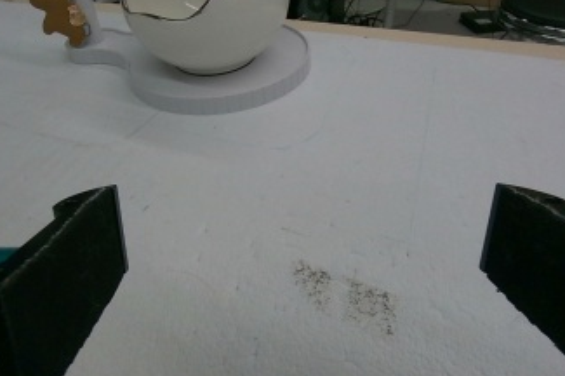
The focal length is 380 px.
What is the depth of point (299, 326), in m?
0.168
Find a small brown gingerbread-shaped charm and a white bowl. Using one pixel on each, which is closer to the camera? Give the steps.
Small brown gingerbread-shaped charm: pixel (63, 21), depth: about 35.6 cm
White bowl: pixel (204, 20), depth: about 25.8 cm
Comparison: 25.8 < 35.6
Closer to the camera: white bowl
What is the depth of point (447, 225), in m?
0.204
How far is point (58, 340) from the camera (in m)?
0.064
